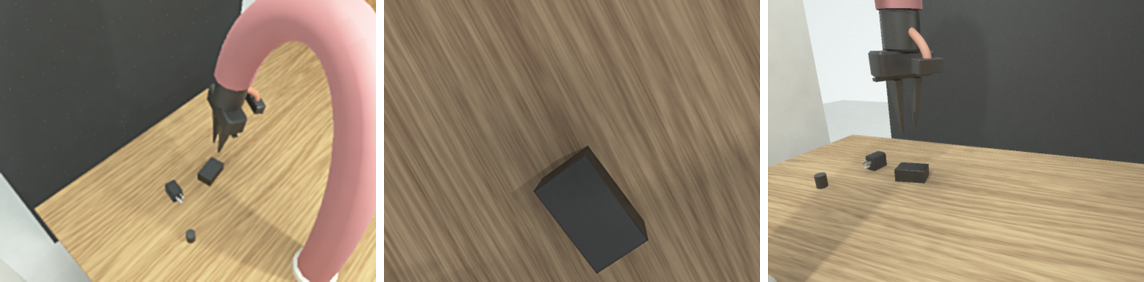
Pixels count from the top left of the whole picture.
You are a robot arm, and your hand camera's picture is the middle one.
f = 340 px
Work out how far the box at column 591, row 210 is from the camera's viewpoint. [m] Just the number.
0.211

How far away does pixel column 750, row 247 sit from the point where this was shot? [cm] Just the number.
23.4

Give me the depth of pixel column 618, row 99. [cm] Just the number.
22.6

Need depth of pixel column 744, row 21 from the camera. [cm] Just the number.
20.7

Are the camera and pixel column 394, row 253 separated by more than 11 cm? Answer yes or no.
yes

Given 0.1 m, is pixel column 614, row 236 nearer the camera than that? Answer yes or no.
no

